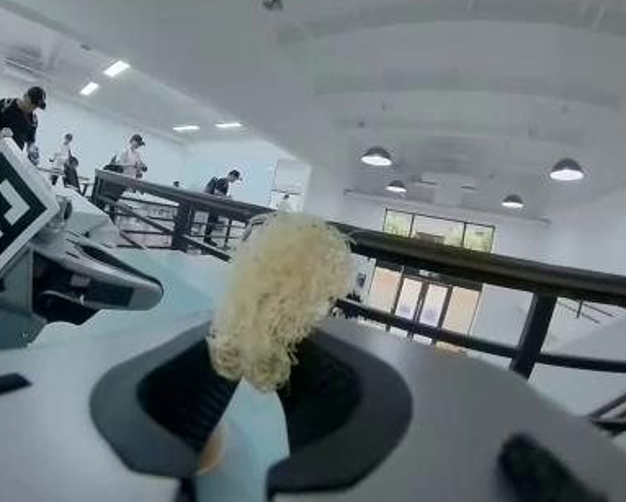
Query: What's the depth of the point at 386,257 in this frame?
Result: Around 72.5 centimetres
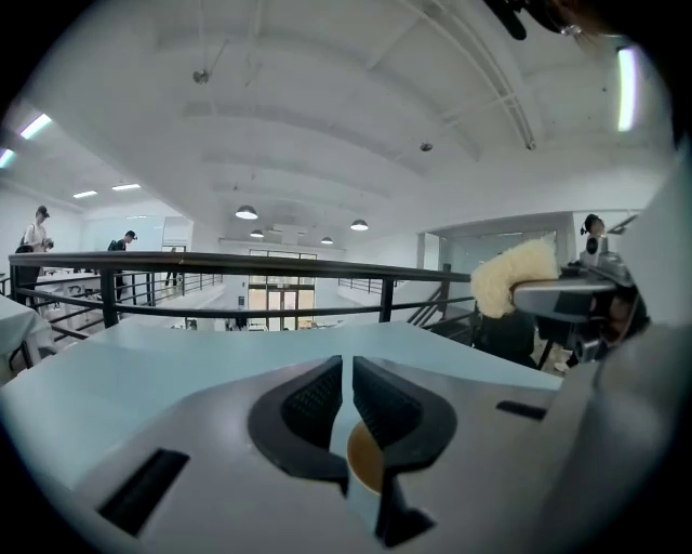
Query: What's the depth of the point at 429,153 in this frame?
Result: Around 286.9 centimetres
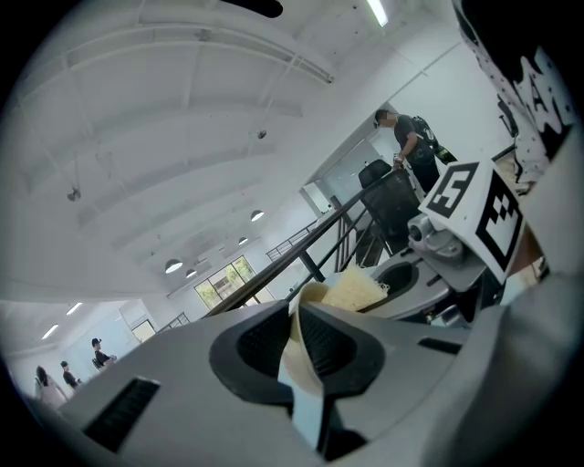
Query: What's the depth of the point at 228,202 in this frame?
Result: Around 480.8 centimetres
